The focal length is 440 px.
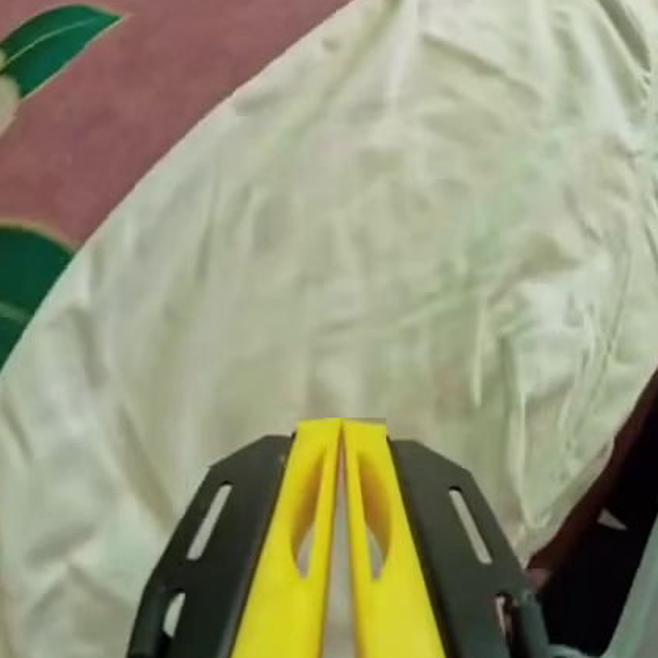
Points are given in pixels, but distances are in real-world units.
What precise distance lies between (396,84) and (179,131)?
13.3 cm

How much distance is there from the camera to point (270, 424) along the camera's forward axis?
0.719 ft

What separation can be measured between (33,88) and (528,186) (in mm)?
350

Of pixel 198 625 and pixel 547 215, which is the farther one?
pixel 547 215

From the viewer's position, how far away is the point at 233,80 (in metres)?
0.266

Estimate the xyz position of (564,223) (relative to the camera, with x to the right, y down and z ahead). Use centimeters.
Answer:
(14.1, -6.9, 24.8)

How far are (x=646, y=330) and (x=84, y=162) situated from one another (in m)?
0.369

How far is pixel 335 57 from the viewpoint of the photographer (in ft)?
0.855

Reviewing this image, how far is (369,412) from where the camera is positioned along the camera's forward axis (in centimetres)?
22.2

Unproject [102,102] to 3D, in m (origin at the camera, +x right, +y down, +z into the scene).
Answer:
(-0.150, -0.159, 0.265)

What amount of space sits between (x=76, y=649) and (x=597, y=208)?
40.9cm

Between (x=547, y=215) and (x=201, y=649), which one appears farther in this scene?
(x=547, y=215)

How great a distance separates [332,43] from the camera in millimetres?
261

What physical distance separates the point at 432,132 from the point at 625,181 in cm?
14.0

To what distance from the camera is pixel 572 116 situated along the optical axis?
26.7cm

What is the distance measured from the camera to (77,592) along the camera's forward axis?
0.185 metres

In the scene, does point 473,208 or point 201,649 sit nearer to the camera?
point 201,649

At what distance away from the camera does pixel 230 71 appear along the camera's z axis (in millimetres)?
268

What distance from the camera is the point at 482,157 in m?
0.253

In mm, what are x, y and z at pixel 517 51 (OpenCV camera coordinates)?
(128, -204, 273)

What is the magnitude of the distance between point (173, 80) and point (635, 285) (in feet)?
1.061
